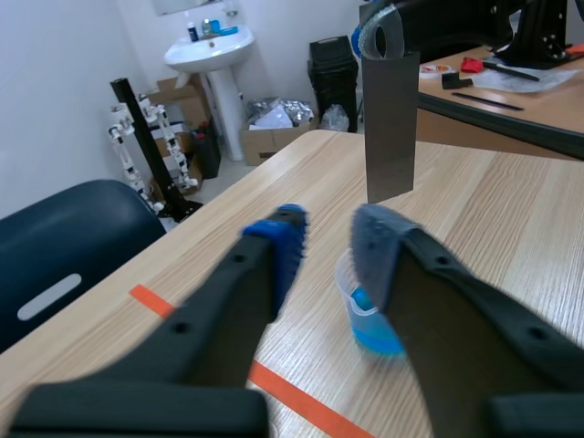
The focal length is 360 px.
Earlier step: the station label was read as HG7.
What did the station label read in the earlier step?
The station label read HG7.
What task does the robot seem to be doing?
Reaching for a clear cup
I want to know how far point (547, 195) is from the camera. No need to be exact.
About 0.52 m
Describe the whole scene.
A gripper with dark fingers reaches over a light wooden table towards a clear cup with something blue in it, while a grey flat piece hangs down from another dark device. An orange-red strip runs across the table and a dark chair stands beside it. In the background are a white sink, cardboard boxes and a second table with small items on it.
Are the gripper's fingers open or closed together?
Open
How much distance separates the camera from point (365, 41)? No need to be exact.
About 0.21 m
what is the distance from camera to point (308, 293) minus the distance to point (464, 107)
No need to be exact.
About -0.36 m
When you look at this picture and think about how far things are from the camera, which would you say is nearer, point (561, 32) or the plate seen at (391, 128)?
The plate seen at (391, 128)
